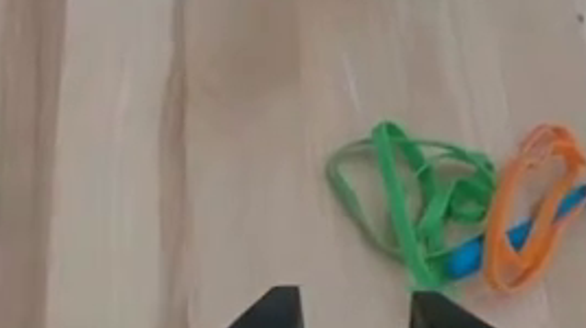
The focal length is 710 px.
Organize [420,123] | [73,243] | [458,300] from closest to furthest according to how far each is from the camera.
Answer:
1. [73,243]
2. [458,300]
3. [420,123]

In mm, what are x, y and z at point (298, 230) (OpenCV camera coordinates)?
(2, 25, 264)

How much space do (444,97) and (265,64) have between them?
7.8 cm

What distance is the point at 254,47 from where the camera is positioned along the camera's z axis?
0.293 meters

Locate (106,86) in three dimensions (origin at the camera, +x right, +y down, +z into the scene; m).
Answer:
(-0.071, -0.029, 0.272)

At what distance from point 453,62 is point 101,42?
14.9 centimetres

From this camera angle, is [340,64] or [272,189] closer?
[272,189]

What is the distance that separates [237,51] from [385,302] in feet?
0.382

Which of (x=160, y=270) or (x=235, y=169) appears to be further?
(x=235, y=169)

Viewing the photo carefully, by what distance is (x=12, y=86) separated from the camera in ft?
0.864

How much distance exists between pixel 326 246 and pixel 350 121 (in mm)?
55

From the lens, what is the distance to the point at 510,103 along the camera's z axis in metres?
0.310

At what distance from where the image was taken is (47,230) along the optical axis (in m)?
0.243

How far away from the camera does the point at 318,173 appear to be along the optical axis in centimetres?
27.5

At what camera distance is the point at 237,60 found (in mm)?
289

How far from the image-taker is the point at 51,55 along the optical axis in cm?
27.2

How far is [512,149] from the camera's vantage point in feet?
0.985

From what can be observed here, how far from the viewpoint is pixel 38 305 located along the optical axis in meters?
0.233

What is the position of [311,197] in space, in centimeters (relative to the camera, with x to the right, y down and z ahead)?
(0.7, 1.3, 27.1)

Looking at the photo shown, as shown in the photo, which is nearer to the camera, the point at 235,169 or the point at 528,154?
the point at 235,169

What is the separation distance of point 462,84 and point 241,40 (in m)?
0.097

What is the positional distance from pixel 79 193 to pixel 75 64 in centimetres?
5.3

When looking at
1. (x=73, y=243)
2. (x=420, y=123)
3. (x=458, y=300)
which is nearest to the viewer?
(x=73, y=243)
